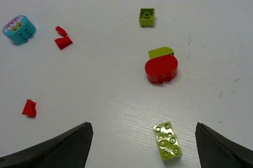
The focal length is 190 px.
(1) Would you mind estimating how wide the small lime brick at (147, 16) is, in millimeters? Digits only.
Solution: 34
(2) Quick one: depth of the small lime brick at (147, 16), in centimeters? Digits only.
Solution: 42.1
